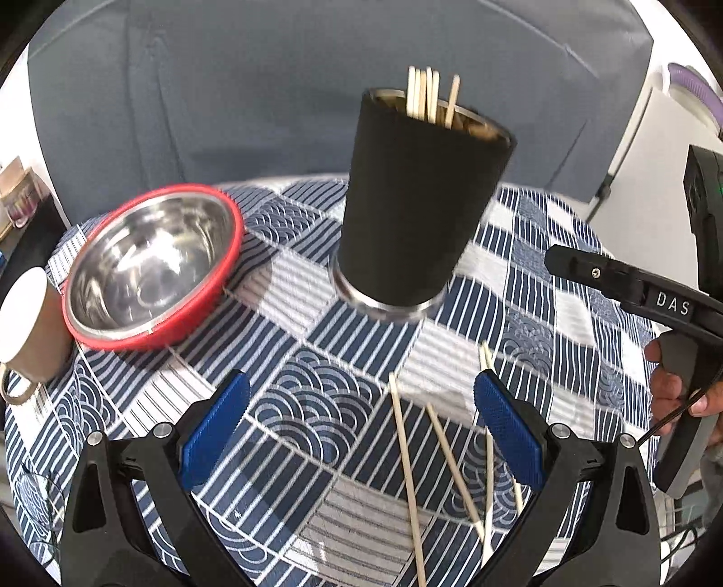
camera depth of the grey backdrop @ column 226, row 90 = 8.9 in
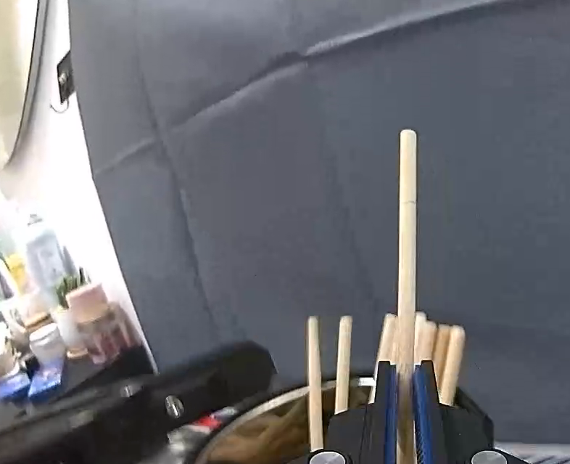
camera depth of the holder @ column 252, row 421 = 6.7 in
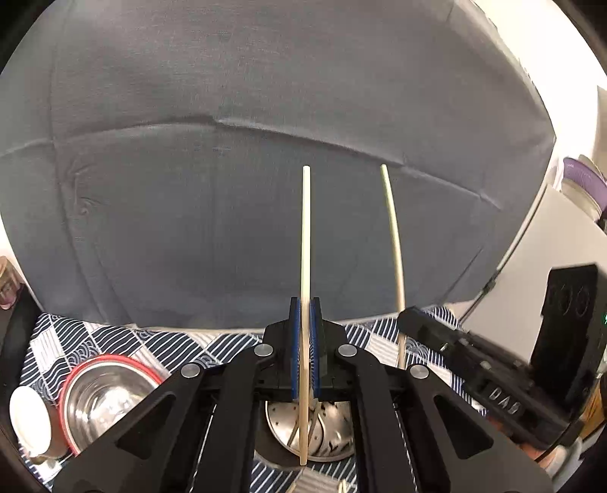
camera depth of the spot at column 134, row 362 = 8.4 in
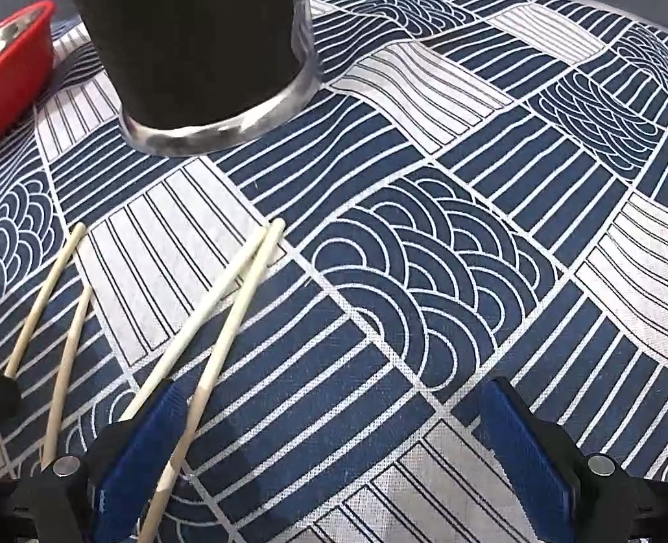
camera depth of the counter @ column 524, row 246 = 5.6 in
